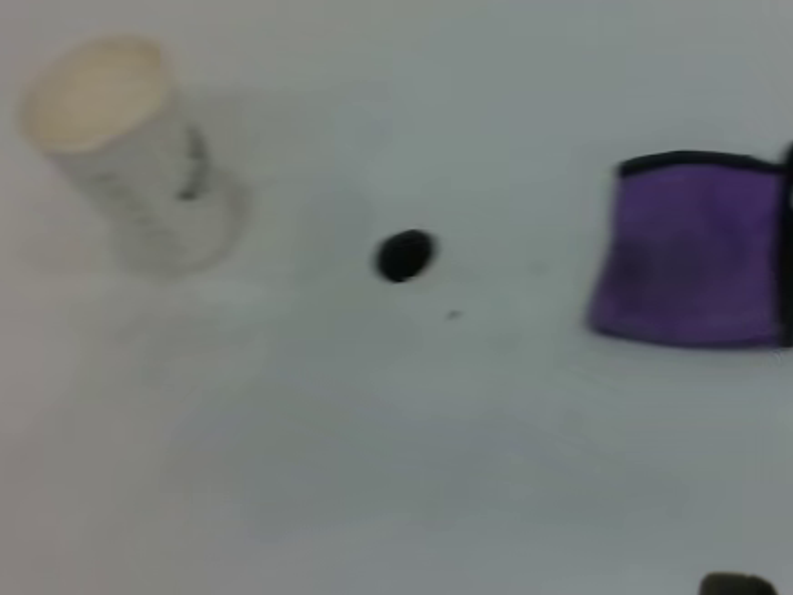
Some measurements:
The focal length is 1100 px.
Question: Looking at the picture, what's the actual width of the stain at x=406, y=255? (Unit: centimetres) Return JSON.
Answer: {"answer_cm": 2.8}

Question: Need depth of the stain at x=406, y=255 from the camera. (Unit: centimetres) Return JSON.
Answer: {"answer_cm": 45.6}

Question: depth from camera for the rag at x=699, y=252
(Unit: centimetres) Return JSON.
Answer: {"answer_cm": 41.9}

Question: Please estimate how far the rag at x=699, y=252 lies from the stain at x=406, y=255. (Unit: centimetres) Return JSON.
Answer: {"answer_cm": 12.0}

